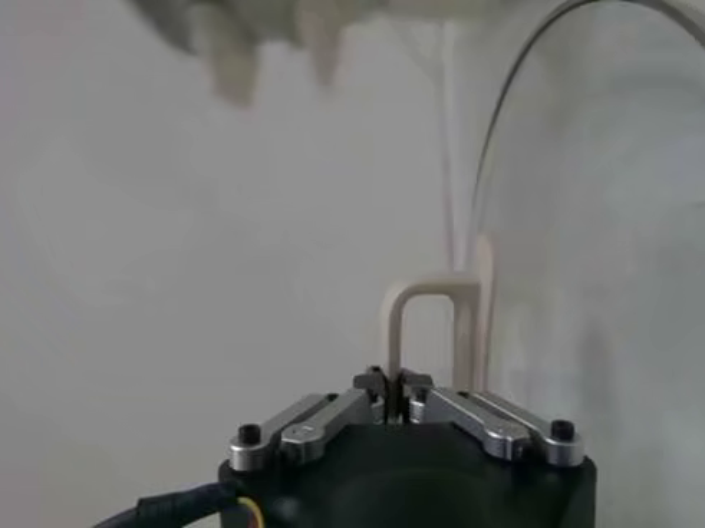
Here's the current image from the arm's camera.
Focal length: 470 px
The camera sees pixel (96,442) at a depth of 651 mm.
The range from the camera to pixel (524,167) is 297 mm.
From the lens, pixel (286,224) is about 598 mm away.
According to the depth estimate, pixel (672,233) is 160 mm from the camera.
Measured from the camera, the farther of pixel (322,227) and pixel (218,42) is pixel (322,227).
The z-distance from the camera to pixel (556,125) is 245 mm.
